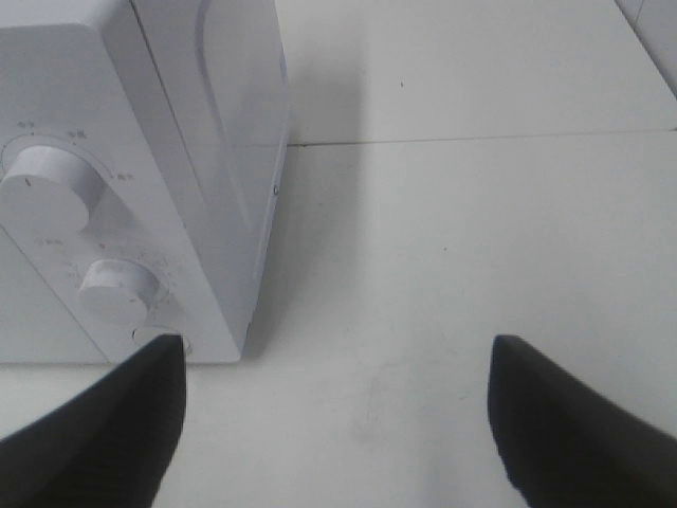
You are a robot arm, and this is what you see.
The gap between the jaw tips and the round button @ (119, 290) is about 19.3 centimeters.
